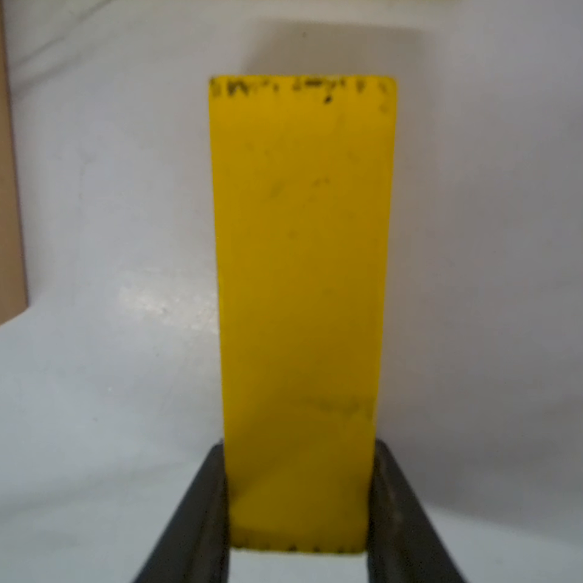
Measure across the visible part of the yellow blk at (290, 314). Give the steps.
Actual span: about 2.9 cm
Edges: (219, 314), (383, 314)
Span in pixels = 383 - 219 = 164 px
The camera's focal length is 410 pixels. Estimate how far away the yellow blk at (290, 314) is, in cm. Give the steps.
Distance from the camera = focal length * actual span / span in pixels = 410 * 2.9 / 164 = 7.2 cm
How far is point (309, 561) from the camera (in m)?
0.107
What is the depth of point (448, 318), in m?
0.085
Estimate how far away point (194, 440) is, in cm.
10.3
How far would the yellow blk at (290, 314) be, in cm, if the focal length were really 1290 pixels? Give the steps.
Distance from the camera = focal length * actual span / span in pixels = 1290 * 2.9 / 164 = 22.8 cm
